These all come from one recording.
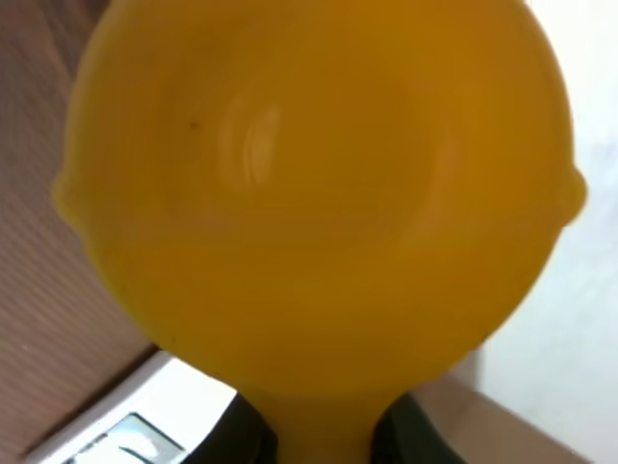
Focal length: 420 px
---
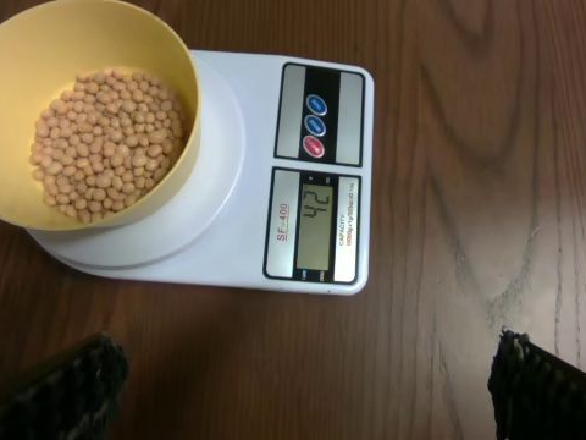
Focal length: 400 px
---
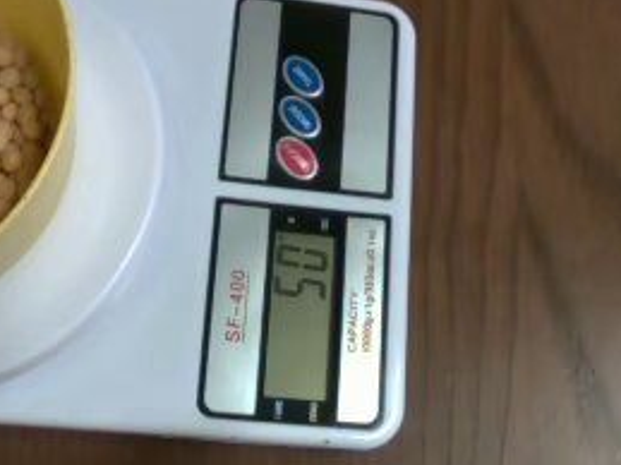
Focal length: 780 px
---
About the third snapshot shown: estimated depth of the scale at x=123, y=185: 23 cm.
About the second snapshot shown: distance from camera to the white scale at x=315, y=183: 25 cm.
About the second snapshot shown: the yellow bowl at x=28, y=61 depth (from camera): 22 cm.
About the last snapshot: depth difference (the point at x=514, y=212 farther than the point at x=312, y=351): 4 cm.
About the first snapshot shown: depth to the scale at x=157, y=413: 24 cm.
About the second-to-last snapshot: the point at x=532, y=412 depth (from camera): 8 cm.
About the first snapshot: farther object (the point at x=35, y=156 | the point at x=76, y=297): The point at x=76, y=297.
